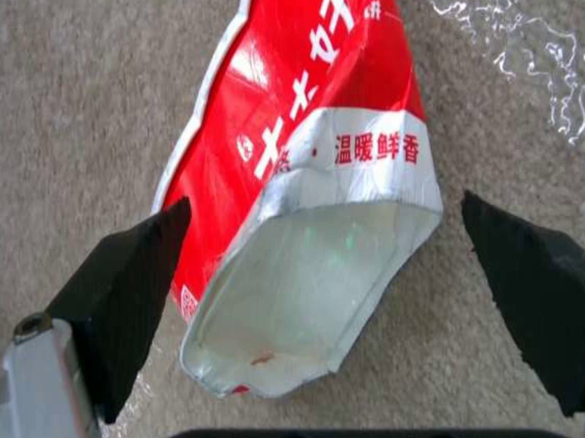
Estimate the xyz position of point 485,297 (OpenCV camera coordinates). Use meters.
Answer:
(0.082, 0.025, 0.140)

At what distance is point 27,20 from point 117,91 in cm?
9.3

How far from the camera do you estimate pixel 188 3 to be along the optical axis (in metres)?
0.184

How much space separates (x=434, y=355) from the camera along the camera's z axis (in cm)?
15.1

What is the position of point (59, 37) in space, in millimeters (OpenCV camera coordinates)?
(-156, -92, 227)

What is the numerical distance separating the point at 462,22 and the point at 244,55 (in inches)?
3.77

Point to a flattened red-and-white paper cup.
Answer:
(301, 189)

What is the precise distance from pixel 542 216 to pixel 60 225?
0.291 m

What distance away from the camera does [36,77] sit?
0.789 ft

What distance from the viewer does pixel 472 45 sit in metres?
0.132

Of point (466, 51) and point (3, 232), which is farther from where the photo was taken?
point (3, 232)

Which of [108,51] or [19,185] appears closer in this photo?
[108,51]

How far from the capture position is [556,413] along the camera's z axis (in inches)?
5.27

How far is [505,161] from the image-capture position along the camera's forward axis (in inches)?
5.17

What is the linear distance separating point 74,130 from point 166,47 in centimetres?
8.9

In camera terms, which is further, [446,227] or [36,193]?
[36,193]

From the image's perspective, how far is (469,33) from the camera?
132 millimetres

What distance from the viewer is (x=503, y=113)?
0.425 feet
